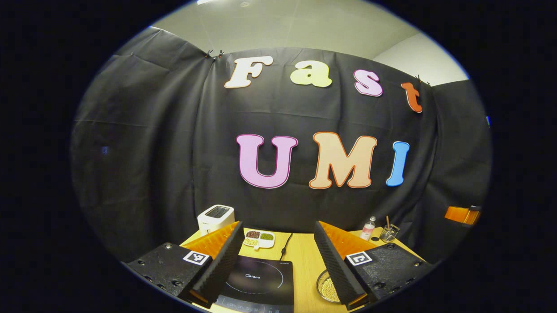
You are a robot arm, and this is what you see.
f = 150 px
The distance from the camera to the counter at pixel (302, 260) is 44.3cm.
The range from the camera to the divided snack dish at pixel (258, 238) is 59.4cm.
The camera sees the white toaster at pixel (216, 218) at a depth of 51.9cm.
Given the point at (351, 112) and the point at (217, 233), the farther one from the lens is the point at (351, 112).
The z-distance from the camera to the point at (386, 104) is 58.2cm.
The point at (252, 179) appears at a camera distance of 70.2cm.
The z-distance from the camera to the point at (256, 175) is 69.9cm.
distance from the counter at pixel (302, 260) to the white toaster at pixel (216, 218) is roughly 42.2cm
